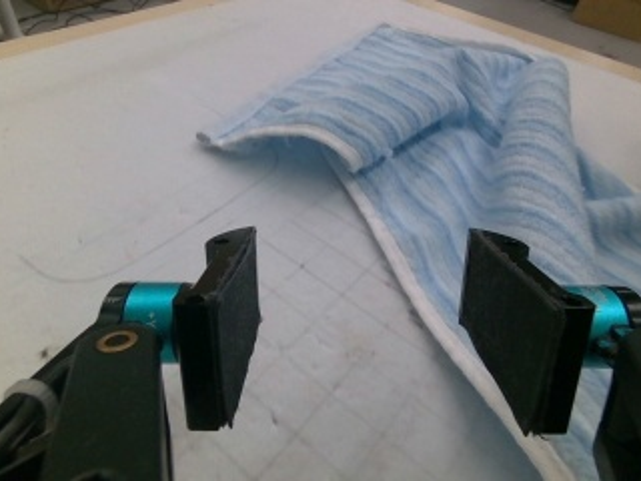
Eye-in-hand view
> Is point column 93, row 293 or the towel near column 453, row 129 the nearer one?
point column 93, row 293
> Quick one: depth of point column 43, row 171? (in inches)
9.2
> Measure the straight-line distance from point column 3, row 35 to the towel near column 453, row 129. (in inches)
78.8
> Please identify which of point column 613, row 241 and point column 3, row 35 is nearest the camera.
point column 613, row 241
> For point column 123, row 115 and point column 335, row 223, how much farther from the camera is the first? (in inches)
2.0
